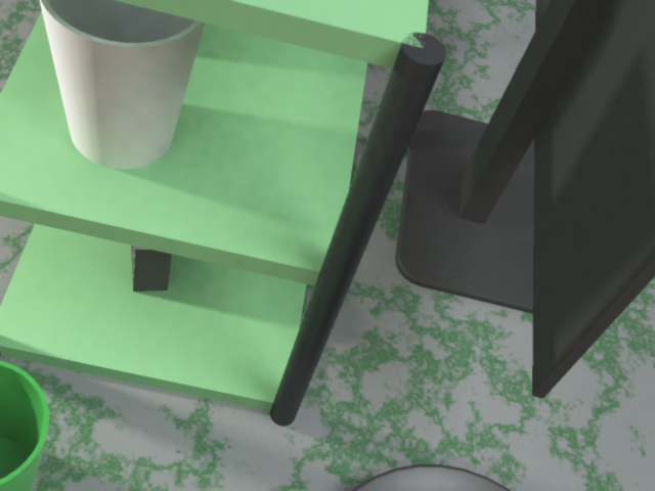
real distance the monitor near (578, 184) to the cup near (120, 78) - 320 millimetres
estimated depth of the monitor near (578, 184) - 615 millimetres
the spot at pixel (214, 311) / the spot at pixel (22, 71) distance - 244 millimetres
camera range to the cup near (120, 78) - 477 millimetres
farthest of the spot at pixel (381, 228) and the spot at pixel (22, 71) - The spot at pixel (381, 228)
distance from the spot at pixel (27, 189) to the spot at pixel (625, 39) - 397 millimetres
